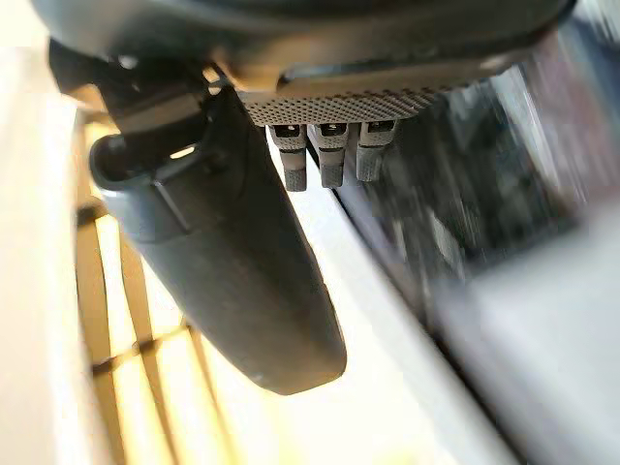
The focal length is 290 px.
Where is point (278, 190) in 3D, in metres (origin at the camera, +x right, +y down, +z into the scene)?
(-0.007, -0.011, 0.061)

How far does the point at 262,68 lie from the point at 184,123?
16mm

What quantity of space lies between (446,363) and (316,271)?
0.217m

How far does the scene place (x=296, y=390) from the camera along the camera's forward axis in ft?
0.294

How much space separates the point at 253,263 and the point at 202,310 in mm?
16

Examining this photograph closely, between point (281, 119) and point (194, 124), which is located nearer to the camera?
point (194, 124)

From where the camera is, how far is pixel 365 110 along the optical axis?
8.2 cm

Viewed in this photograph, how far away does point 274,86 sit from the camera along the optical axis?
56mm

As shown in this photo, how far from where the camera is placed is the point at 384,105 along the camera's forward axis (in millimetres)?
76

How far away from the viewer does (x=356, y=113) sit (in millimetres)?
86

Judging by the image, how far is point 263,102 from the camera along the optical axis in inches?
2.89

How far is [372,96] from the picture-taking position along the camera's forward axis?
69 mm

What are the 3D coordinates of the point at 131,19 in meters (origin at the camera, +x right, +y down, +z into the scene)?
(-0.024, -0.030, 0.040)

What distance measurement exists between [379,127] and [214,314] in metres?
0.106

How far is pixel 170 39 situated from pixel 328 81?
0.087ft

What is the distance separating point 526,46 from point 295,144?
0.101 m

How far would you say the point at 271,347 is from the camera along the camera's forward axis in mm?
74

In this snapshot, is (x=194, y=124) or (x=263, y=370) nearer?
(x=194, y=124)

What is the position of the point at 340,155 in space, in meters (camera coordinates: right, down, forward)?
(0.016, -0.047, 0.158)

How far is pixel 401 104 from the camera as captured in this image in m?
0.075

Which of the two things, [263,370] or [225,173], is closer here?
[225,173]
